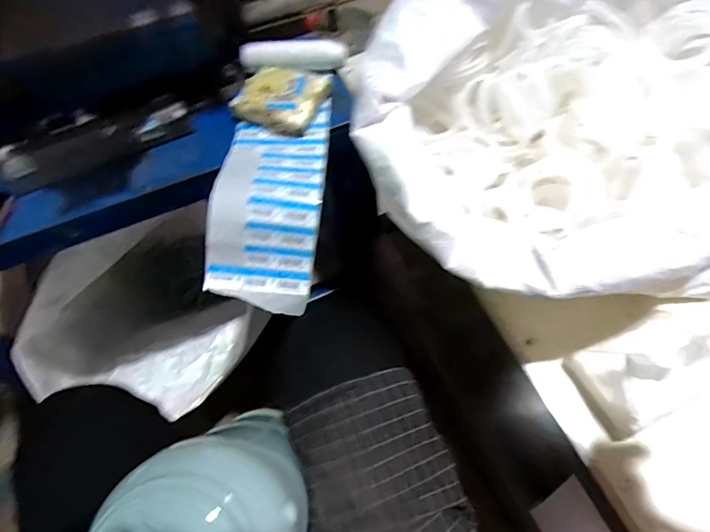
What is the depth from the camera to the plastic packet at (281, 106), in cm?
56.1
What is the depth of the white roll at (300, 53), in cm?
60.7
